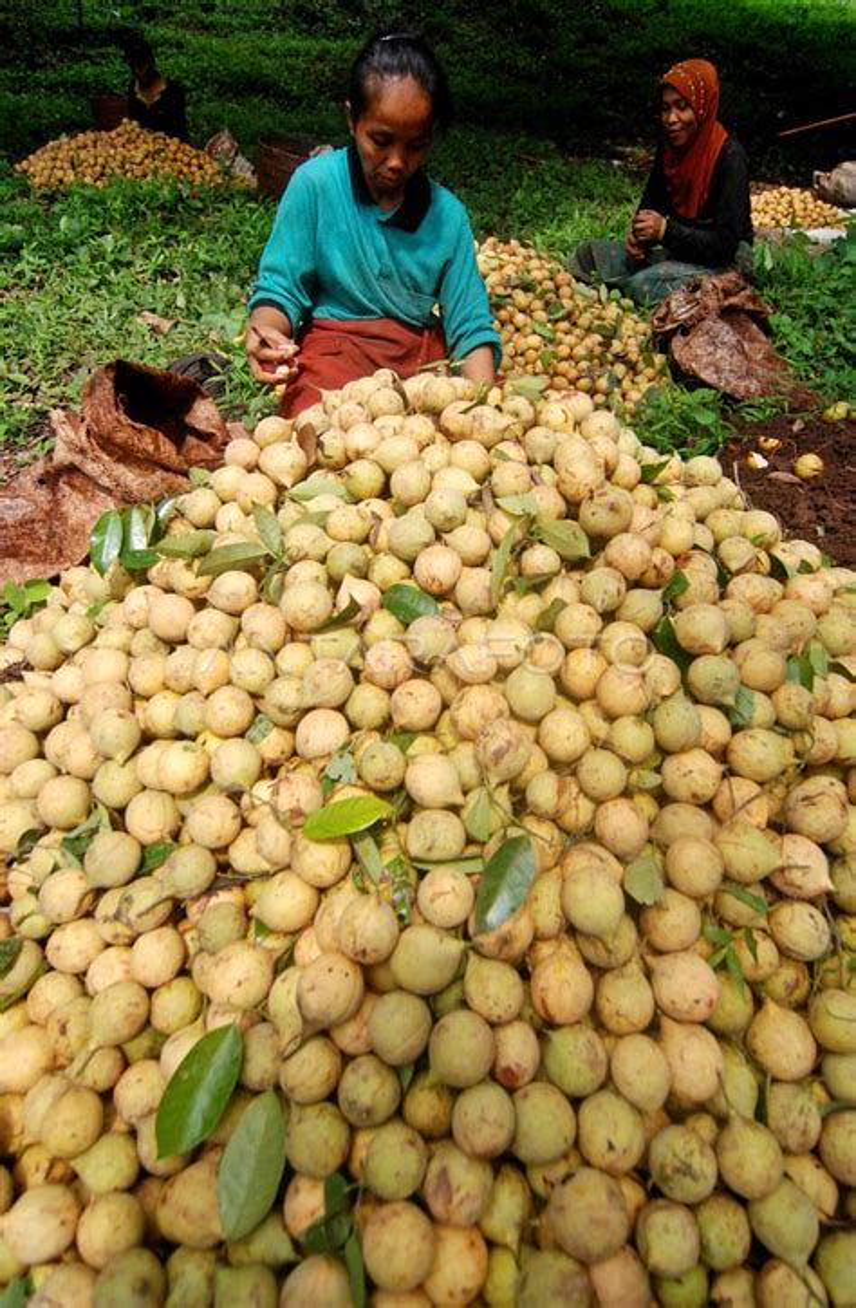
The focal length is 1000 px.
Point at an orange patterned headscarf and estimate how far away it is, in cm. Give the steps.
Location: (701, 145)
Edges: (688, 217), (699, 60)
Size in pixels = √((699 - 688)² + (217 - 60)²) = 157 px
Real size ≈ 49.2 cm
Distance = focal length · real size / size in pixels = 1000 · 49.2 / 157 = 313.4 cm
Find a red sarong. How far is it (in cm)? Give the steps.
Location: (356, 355)
Edges: (286, 387), (441, 329)
Size in pixels = √((441 - 286)² + (387 - 329)²) = 165 px
Real size ≈ 34.7 cm
Distance = focal length · real size / size in pixels = 1000 · 34.7 / 165 = 210.3 cm
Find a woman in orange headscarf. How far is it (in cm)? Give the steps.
Location: (681, 199)
Edges: (645, 302), (716, 71)
Size in pixels = √((716 - 645)² + (302 - 71)²) = 242 px
Real size ≈ 76.5 cm
Distance = focal length · real size / size in pixels = 1000 · 76.5 / 242 = 316.1 cm
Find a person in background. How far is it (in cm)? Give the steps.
Location: (372, 246)
Edges: (344, 383), (412, 37)
Size in pixels = √((412 - 344)² + (383 - 37)²) = 353 px
Real size ≈ 72.3 cm
Distance = focal length · real size / size in pixels = 1000 · 72.3 / 353 = 204.8 cm
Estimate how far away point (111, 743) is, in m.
1.294
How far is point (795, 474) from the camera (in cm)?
252.8
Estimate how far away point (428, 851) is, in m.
1.186
